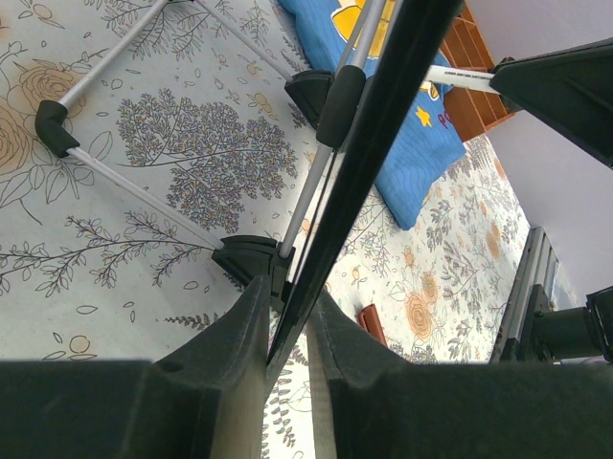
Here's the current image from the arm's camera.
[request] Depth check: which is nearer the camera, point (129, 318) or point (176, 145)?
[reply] Point (129, 318).
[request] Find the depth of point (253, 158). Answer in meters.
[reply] 0.270 m.
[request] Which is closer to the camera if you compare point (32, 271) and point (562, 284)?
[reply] Point (32, 271).
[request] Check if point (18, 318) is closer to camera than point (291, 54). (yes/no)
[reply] Yes.
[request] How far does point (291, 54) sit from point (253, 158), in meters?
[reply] 0.128 m.
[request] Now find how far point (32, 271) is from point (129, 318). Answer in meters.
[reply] 0.043 m.
